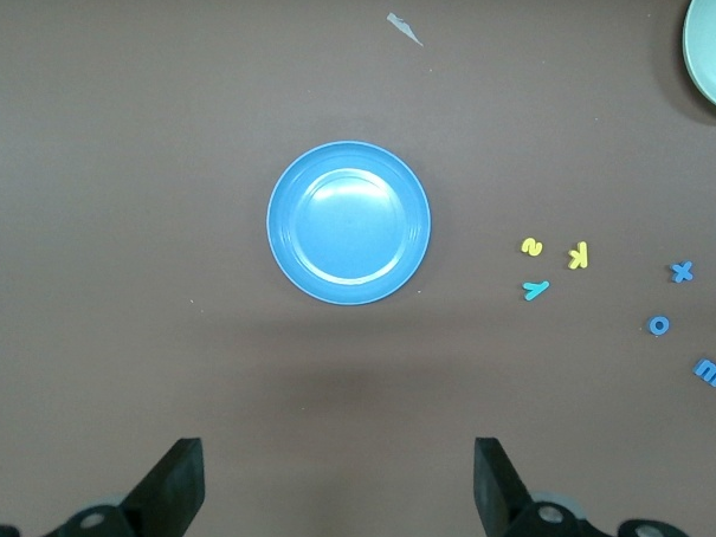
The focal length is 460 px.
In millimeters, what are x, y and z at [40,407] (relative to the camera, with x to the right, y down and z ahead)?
(-423, 186, 615)

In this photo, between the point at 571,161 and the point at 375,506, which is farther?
the point at 375,506

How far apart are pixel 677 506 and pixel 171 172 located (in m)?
0.810

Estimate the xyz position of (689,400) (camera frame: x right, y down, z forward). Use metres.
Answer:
(0.444, 0.177, 0.596)

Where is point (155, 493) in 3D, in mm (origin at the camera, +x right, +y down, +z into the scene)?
(-52, 58, 117)

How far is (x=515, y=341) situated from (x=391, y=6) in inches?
17.43

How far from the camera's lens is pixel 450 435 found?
1.991 feet

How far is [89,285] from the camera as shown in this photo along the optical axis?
59.4 centimetres

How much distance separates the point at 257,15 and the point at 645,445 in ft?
2.448

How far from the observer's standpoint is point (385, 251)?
571 mm

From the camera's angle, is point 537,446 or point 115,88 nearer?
point 115,88

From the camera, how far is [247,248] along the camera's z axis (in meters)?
0.585

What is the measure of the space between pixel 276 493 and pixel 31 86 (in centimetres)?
60.5

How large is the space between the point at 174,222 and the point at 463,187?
0.366 metres

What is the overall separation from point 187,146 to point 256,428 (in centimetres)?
37.5

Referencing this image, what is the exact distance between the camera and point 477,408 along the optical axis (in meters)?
0.602

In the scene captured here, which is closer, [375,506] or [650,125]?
[650,125]

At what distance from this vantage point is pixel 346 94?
0.561m

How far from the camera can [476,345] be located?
0.593 m

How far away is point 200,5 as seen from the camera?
0.552 metres

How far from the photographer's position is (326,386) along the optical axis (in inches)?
23.73
